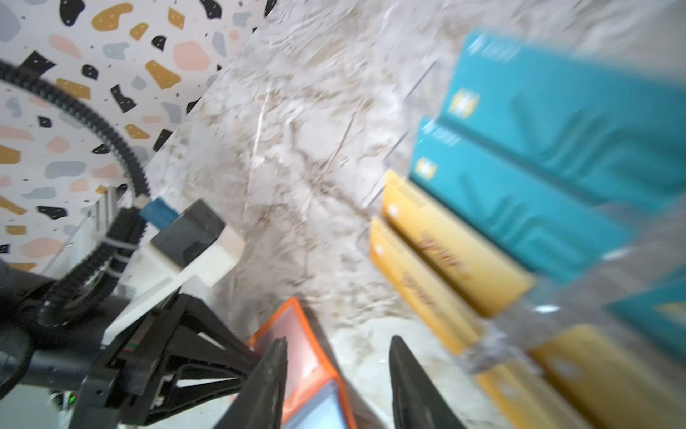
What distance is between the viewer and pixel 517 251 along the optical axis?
107 mm

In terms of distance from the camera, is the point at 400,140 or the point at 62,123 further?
the point at 62,123

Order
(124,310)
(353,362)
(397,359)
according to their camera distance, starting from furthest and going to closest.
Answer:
(353,362), (124,310), (397,359)

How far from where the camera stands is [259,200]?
29.2 cm

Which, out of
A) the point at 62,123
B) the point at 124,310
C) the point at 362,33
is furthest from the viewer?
the point at 62,123

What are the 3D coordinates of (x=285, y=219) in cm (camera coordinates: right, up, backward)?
(-5.8, -0.7, -26.3)

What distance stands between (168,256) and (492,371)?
7.67 inches

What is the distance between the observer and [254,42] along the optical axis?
0.433 metres

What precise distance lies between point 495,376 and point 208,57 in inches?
24.53

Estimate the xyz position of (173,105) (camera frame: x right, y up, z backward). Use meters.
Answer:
(-0.344, 0.207, -0.499)

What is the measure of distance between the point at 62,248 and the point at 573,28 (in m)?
0.889

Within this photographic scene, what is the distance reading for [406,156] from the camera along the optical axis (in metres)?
0.221

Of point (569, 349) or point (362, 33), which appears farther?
point (362, 33)

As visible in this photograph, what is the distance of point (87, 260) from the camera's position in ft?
0.454

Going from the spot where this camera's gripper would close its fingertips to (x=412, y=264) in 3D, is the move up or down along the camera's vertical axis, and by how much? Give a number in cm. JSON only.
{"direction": "up", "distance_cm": 2.1}

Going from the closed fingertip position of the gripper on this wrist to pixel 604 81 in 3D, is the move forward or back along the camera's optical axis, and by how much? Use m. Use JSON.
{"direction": "back", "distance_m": 0.018}

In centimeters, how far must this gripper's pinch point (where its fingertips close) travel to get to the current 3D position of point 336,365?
11.5

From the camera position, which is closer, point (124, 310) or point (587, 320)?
point (587, 320)

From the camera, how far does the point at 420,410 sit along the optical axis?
61mm

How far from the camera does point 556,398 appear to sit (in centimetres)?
9.7

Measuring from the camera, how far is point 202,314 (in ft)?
0.642

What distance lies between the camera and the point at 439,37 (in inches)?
9.77

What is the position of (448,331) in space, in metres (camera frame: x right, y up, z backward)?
(0.066, -0.067, -0.145)

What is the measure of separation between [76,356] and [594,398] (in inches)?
10.33

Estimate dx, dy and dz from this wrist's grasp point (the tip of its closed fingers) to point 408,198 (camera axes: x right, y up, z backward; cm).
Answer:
(4.1, 5.8, -4.5)

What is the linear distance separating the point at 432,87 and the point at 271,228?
0.214 m

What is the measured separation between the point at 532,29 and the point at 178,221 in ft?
1.017
